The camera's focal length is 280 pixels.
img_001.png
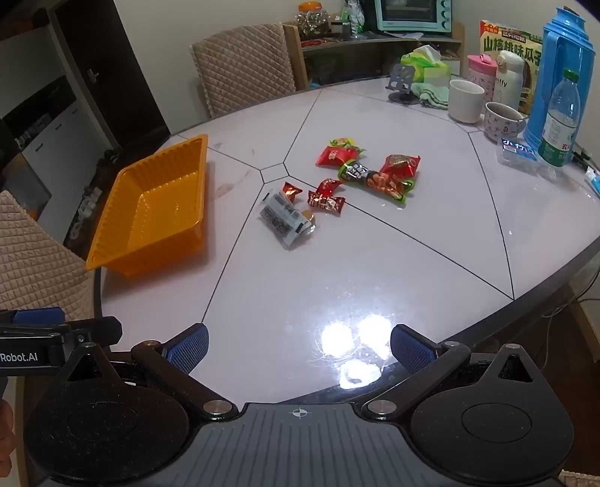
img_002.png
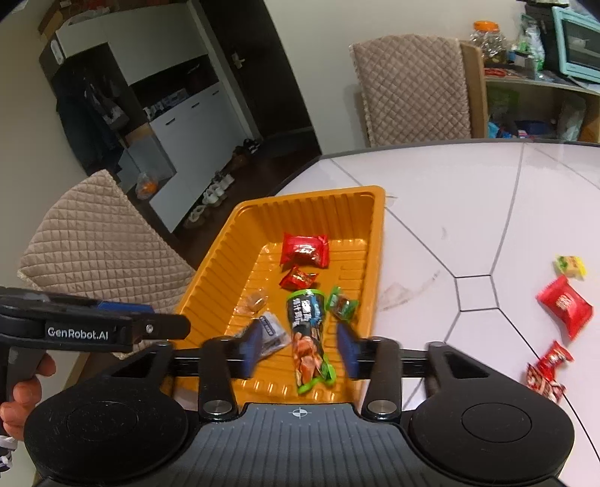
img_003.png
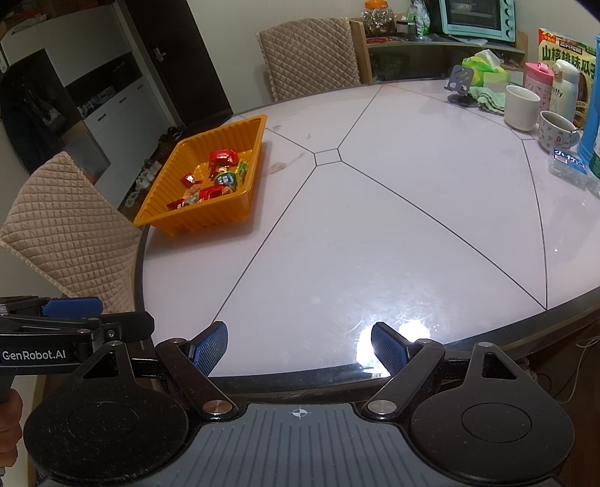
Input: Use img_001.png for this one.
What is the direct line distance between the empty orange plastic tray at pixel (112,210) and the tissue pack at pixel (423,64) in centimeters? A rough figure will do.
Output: 83 cm.
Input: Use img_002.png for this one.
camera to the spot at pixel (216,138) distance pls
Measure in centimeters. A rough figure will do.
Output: 251 cm.
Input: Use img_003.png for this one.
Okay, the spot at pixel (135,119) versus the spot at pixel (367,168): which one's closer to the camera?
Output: The spot at pixel (367,168).
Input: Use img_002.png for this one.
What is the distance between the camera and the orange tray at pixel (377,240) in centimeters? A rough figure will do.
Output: 27 cm.
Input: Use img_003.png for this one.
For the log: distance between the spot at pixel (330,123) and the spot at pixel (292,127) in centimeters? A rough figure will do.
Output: 9 cm.
